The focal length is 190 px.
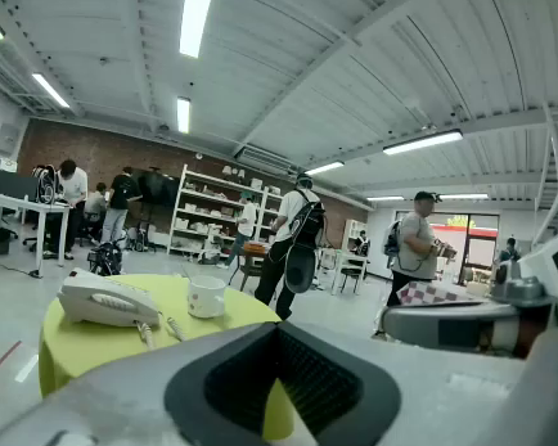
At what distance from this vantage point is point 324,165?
3987 mm

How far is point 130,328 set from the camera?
0.966 ft

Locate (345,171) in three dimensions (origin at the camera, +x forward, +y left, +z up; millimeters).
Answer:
(4834, -1724, 1330)

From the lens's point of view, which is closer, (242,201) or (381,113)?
(381,113)

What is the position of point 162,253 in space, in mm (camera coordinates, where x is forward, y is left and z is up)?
(3558, 2370, -641)

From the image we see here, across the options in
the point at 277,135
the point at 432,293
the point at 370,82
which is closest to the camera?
the point at 432,293

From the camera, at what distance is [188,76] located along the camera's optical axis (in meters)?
2.21

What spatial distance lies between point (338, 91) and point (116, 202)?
3.91 metres

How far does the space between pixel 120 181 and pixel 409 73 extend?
4.46m

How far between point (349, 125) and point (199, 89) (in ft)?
8.02

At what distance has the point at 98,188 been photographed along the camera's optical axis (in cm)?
282.3

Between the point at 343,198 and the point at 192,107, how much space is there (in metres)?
4.66

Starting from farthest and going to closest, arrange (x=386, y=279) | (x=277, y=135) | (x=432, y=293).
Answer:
(x=386, y=279) > (x=277, y=135) > (x=432, y=293)

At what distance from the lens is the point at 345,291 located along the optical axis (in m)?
3.85

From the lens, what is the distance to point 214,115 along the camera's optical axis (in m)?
3.24

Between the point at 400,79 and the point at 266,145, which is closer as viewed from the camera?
the point at 400,79

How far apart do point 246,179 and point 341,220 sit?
321.7cm

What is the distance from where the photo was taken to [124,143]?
362.7cm

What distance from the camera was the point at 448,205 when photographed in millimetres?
4734

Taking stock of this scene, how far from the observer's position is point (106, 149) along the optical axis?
3.44 meters

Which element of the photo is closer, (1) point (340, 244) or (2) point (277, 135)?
(2) point (277, 135)

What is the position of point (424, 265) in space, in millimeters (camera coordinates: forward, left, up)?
(1578, -1369, -398)

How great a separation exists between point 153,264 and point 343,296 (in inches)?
136.04
